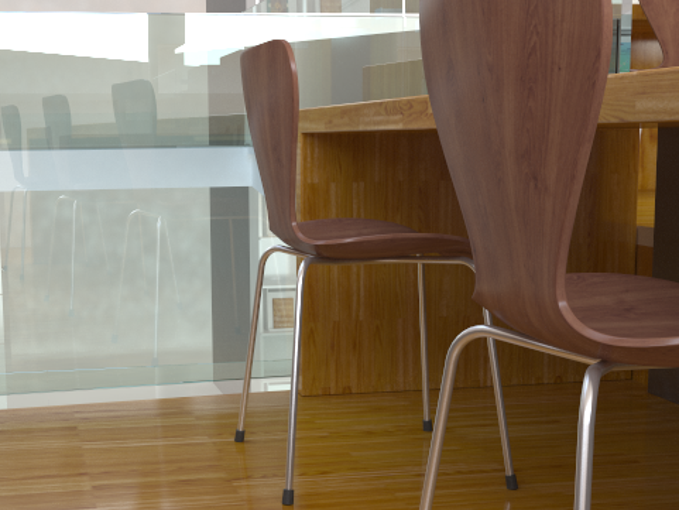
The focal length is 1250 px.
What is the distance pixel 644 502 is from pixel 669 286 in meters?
0.67

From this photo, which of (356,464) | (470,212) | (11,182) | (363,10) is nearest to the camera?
(470,212)

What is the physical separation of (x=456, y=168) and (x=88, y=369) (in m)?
1.54

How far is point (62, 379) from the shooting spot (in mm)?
2551

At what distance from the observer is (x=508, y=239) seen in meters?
1.09

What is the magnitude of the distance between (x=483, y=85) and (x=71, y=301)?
163cm

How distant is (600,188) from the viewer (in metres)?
2.80

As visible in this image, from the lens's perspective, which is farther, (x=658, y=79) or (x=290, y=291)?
(x=290, y=291)

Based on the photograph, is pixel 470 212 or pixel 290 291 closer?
pixel 470 212

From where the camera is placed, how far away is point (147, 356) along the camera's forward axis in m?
2.61

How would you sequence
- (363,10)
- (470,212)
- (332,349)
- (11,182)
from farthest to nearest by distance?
(363,10) → (332,349) → (11,182) → (470,212)

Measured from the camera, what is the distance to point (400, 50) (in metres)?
2.74

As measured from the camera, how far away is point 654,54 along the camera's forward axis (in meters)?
4.64

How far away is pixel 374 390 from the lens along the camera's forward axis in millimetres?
2710

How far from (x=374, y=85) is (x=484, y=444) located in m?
0.86

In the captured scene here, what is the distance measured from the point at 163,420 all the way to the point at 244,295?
360 millimetres

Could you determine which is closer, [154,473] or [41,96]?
[154,473]

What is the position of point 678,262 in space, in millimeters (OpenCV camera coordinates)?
(682, 17, 2598)

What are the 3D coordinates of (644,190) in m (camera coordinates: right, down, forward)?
(1.08, -0.23, 4.60)

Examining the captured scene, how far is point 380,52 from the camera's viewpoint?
2723mm

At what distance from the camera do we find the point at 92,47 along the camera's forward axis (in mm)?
2518

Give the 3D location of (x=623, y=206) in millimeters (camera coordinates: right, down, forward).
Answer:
(619, -103, 2818)

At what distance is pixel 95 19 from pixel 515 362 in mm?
1160
